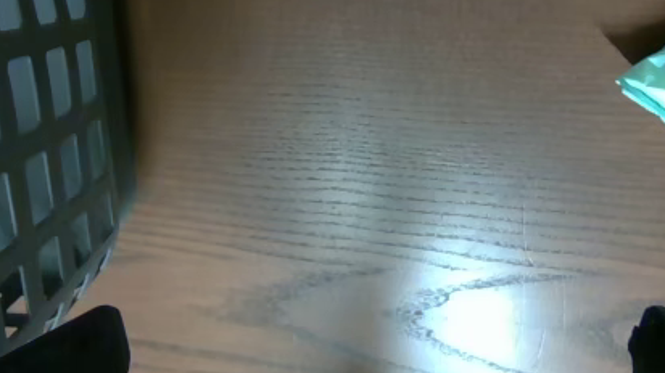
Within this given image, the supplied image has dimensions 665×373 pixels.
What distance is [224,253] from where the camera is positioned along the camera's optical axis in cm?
32.3

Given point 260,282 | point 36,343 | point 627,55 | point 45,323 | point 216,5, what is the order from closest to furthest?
point 36,343 → point 45,323 → point 627,55 → point 216,5 → point 260,282

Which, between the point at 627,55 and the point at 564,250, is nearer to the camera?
the point at 627,55

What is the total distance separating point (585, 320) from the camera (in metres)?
0.299

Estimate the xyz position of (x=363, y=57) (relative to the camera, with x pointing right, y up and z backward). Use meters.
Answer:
(0.016, 0.066, -0.264)

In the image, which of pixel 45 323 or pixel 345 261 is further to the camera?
pixel 345 261

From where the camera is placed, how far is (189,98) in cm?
28.9

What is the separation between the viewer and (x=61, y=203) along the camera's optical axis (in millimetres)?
224

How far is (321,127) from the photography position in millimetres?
282

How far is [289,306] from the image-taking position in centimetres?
32.9

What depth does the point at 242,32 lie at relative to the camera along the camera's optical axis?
10.63 inches

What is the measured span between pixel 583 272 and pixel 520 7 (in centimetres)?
15.2

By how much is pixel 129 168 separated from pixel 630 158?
271 mm

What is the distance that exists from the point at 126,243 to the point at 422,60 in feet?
0.689

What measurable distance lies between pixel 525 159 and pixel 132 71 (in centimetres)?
21.6

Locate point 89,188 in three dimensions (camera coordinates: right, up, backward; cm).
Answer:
(-11.0, -0.1, -24.8)

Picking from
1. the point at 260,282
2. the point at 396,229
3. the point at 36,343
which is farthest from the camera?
the point at 260,282

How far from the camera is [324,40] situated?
0.867 feet

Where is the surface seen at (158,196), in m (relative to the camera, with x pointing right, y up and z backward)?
(-0.101, -0.006, -0.316)

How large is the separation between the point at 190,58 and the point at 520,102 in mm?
174

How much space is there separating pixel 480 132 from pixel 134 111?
190mm

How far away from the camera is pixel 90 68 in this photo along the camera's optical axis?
0.240m

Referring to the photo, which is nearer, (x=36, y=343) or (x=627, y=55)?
(x=36, y=343)
